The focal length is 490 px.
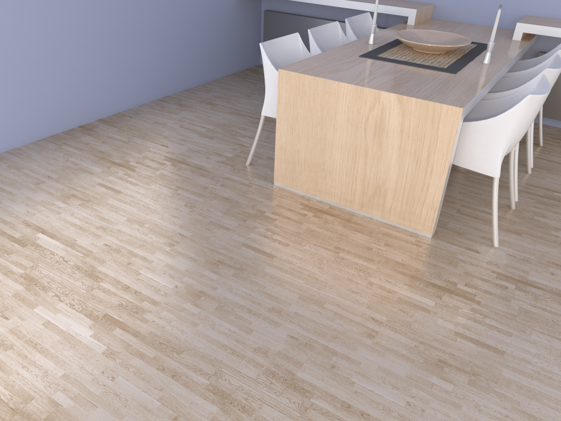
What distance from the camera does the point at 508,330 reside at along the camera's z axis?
2.02 metres

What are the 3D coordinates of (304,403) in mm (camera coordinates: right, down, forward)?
(84, 664, 1670)

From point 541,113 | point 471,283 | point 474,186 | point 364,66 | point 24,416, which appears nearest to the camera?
point 24,416

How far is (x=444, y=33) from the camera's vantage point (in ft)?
11.0

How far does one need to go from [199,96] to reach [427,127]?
8.56ft

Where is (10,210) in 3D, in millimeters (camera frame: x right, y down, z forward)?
(-1469, 1, 2640)

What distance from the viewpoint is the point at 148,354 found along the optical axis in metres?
1.82

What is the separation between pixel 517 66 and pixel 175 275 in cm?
298

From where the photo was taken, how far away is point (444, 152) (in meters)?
2.35

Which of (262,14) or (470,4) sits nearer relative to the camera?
(470,4)

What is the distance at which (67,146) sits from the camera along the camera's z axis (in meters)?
3.38

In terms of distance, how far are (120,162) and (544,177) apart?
2840 millimetres

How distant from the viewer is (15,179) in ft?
9.65

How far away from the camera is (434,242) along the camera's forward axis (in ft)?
8.39

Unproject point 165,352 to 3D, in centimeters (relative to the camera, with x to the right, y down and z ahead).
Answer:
(-43, 54, 184)

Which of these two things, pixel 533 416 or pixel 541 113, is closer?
pixel 533 416

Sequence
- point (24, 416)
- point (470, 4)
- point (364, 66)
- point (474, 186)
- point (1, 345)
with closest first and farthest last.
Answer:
point (24, 416) < point (1, 345) < point (364, 66) < point (474, 186) < point (470, 4)

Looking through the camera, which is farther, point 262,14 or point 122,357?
point 262,14

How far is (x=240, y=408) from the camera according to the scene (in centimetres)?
164

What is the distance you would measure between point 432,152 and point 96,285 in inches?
66.7

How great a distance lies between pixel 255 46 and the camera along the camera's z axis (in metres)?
5.31

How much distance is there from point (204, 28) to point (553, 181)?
3.22 metres

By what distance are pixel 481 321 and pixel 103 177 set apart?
89.3 inches
